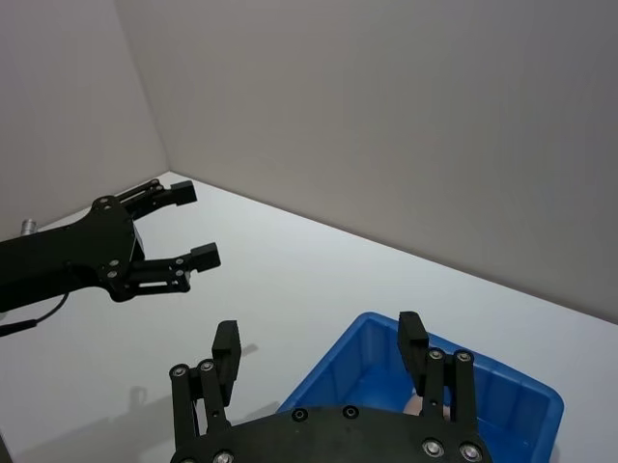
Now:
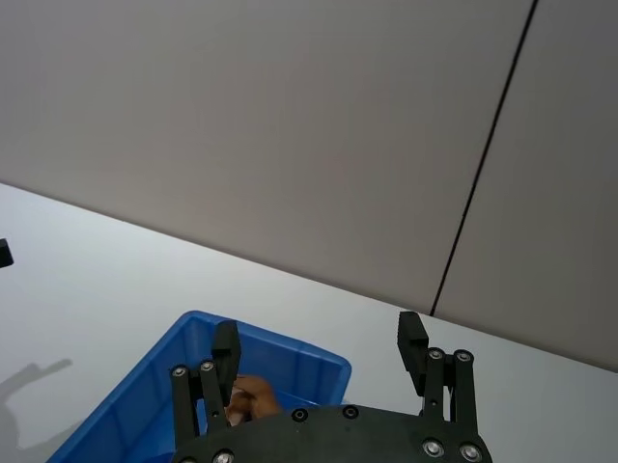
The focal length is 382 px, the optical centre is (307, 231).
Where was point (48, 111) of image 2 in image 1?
[233, 117]
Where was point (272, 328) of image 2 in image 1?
[450, 335]
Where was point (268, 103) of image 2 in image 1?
[448, 86]
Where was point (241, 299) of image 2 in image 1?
[413, 300]
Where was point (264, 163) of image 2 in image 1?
[440, 153]
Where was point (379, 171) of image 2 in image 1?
[598, 154]
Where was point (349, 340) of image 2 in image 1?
[547, 361]
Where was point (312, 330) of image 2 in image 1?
[498, 342]
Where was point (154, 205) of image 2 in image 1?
[323, 200]
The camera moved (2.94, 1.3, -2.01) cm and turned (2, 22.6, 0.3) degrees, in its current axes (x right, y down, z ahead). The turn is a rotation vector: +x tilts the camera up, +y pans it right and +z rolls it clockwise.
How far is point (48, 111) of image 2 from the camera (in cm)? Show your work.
Same point in image 1: (233, 117)
Lens distortion: small
Corrected for the turn = (233, 117) rotated by (-2, -22.6, -0.3) degrees = (55, 114)
Parallax in x = 55 - 48 = 7 px, too small to triangulate
Depth by eye ≈ 61.6 cm
